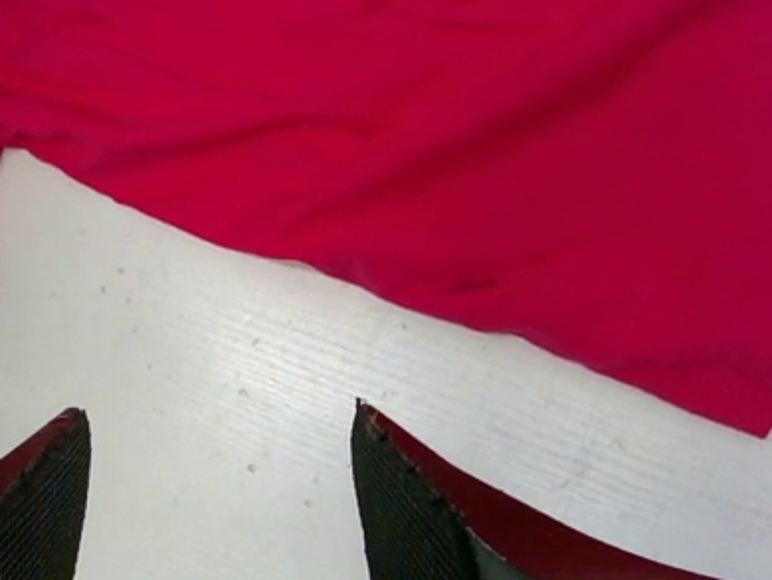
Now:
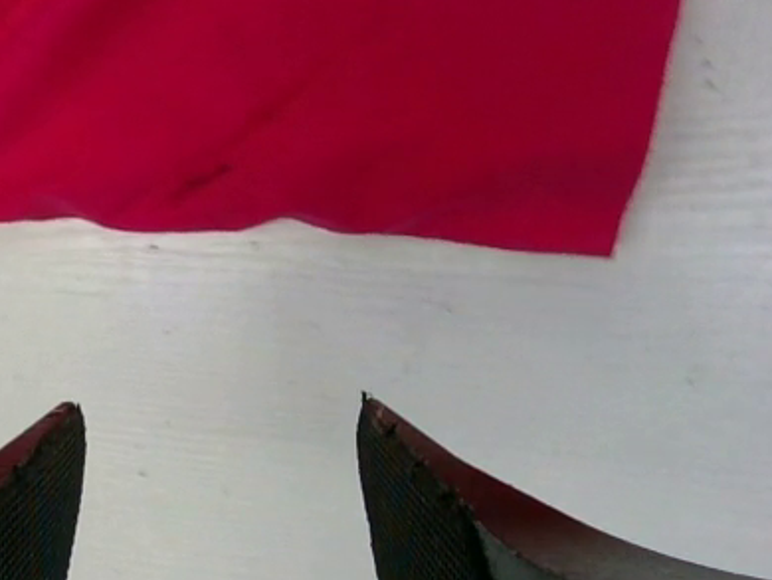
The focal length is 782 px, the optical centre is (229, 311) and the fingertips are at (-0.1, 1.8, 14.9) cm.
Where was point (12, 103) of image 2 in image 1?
[352, 192]
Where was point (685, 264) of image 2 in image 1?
out of view
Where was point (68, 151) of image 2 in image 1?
[378, 236]
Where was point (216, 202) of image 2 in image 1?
[473, 306]
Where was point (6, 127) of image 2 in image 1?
[340, 206]
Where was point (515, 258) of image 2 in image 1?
[687, 420]
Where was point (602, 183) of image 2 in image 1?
out of view
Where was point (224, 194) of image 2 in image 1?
[481, 301]
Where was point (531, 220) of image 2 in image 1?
[710, 392]
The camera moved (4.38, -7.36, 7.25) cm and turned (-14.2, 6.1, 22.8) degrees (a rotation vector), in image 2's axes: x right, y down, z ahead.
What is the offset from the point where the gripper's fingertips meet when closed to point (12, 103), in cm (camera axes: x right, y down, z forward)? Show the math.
In image 1: (352, 192)
Lens distortion: small
Without the rotation = (352, 192) rotated by (14.2, -6.1, -22.8) degrees = (176, -37)
Disparity in x = 176 - 12 = 164 px
Pixels from centre = 176 - 229 = -53 px
Depth = (focal length * move right - pixels from centre * move ahead) / disparity = (782 * 4.38 - (-53) * 7.25) / 164 = (3425.16 - (-384.25)) / 164 = 3809.41 / 164 = 23.2 cm
Right of the camera = (x - centre x) * depth / focal length = (12 - 229) * 23.2 / 782 = -6.4 cm
Down from the camera = (y - centre y) * depth / focal length = (103 - 311) * 23.2 / 782 = -6.2 cm
Offset = (right, down, depth) - fingertips = (-6.4, -6.2, 23.2) - (-0.1, 1.8, 14.9) = (-6.3, -8.0, 8.3) cm
Between the fingers? no
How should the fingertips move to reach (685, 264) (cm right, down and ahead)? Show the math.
In image 1: out of view, so can't triangulate
Estimated depth ~ 19.2 cm
Right of the camera = (x - centre x) * depth / focal length = (685 - 229) * 19.2 / 782 = 11.2 cm
Down from the camera = (y - centre y) * depth / focal length = (264 - 311) * 19.2 / 782 = -1.2 cm
Offset = (right, down, depth) - fingertips = (11.2, -1.2, 19.2) - (-0.1, 1.8, 14.9) = (11.3, -3.0, 4.3) cm
Between the fingers? no
